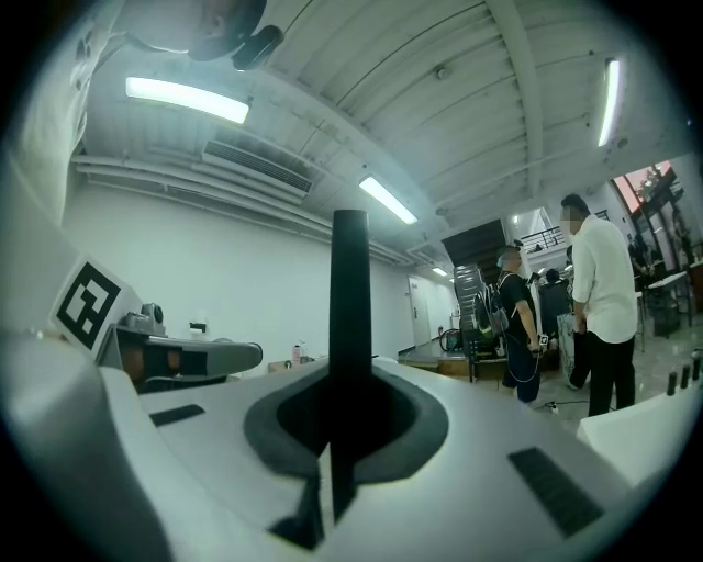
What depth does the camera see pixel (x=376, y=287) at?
135.5 inches

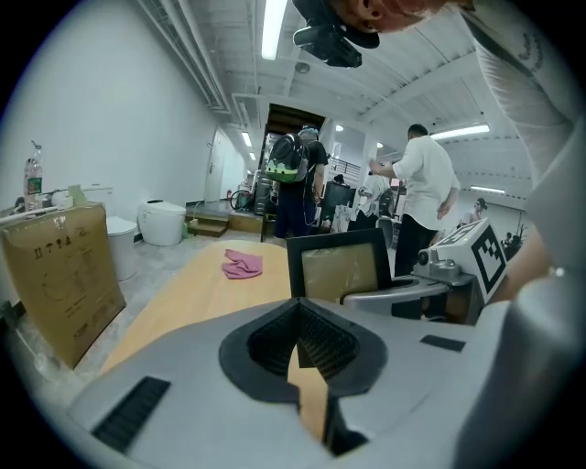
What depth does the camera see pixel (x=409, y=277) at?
5.8 inches

